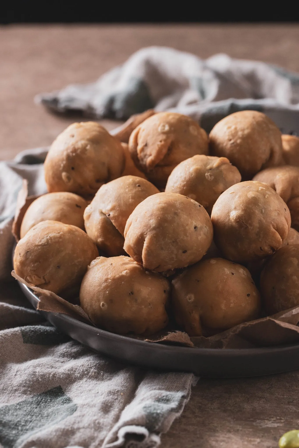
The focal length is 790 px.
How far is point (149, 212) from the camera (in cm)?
44.8
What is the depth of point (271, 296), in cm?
46.0
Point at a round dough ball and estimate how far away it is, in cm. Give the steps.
Location: (124, 296)
Edge pixels: (84, 277), (167, 317)
Size in the image = √((167 − 84)² + (317 − 277)²) = 92 px
True size ≈ 5.3 cm
Distance = focal length × true size / size in the image = 790 × 5.3 / 92 = 45.5 cm
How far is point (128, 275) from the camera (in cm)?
45.4
